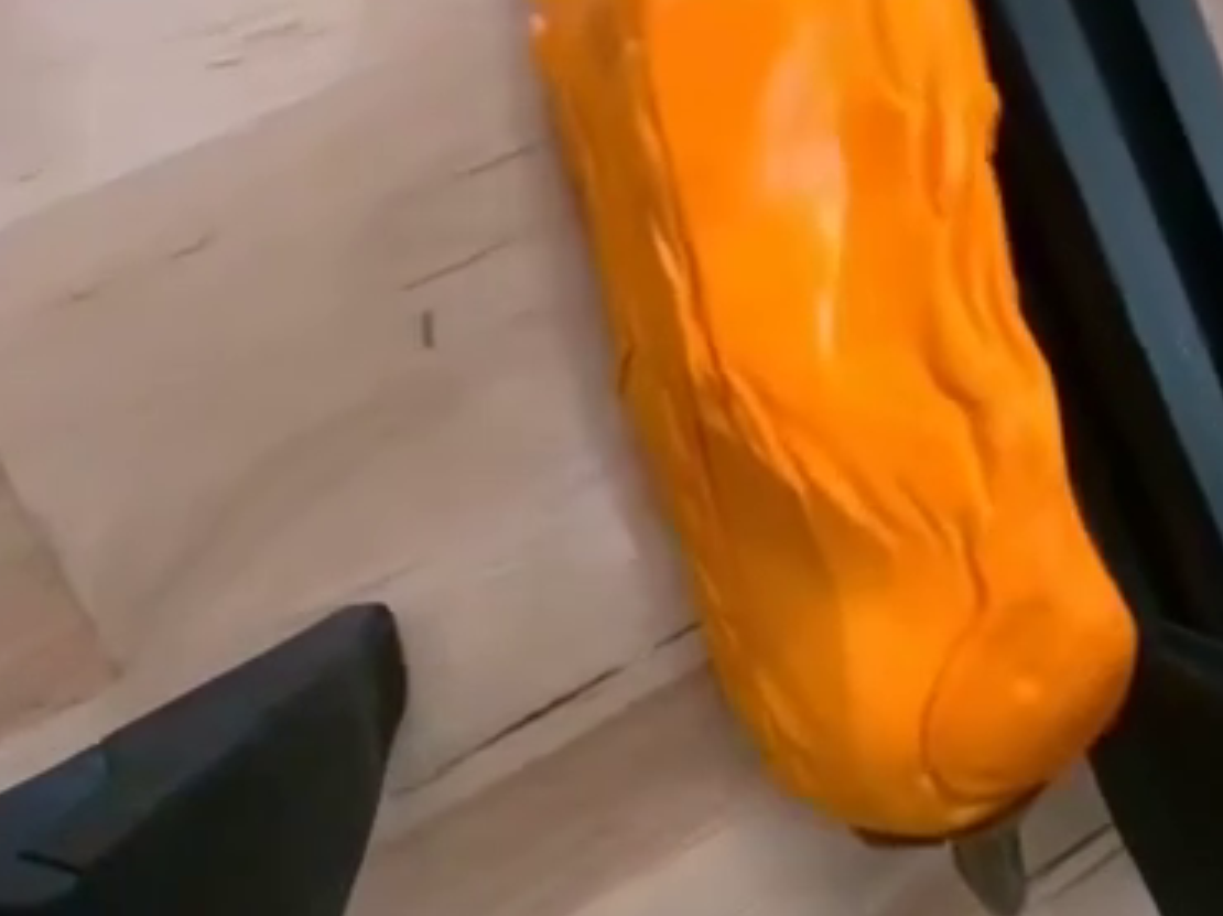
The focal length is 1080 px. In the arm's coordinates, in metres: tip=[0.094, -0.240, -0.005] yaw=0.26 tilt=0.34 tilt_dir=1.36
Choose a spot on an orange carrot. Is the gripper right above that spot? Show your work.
Orange carrot: pixel (844, 368)
Going straight down, the gripper lands at: (755, 654)
Offset right in the image ≈ 0.002 m
Offset up in the image ≈ 0.028 m
Image right, in the arm's axes = (cos(yaw), sin(yaw)) = (cos(0.26), sin(0.26)) = (0.966, 0.257)
Image up, in the arm's axes = (-sin(yaw), cos(yaw)) = (-0.257, 0.966)
Move = offset right · image right + offset up · image up = 0.002 · (0.966, 0.257) + 0.028 · (-0.257, 0.966) = (-0.005, 0.028) m
New position = tip + move = (0.094, -0.240) + (-0.005, 0.028) = (0.089, -0.212) m
Distance to move = √((-0.005)² + 0.028²) = 0.028 m
Lined up (within 0.02 m)? 0.028 ≥ 0.02, so no
